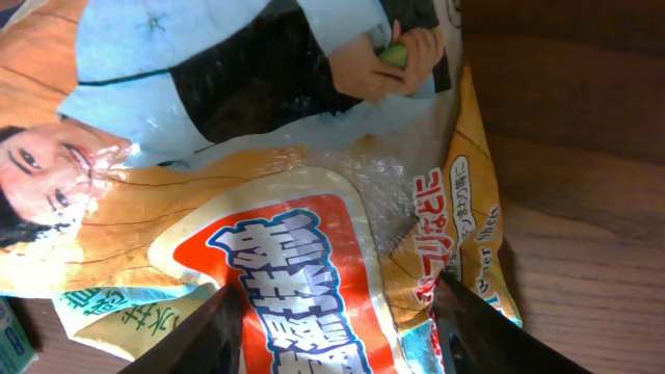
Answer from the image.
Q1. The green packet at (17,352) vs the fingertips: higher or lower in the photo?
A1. Lower.

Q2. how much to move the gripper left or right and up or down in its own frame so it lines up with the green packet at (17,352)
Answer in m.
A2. 0.131 m left, 0.051 m down.

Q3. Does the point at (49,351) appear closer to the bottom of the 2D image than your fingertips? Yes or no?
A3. Yes.

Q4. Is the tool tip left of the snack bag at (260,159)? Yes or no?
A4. No.

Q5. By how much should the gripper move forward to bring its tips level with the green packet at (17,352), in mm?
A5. 26 mm.

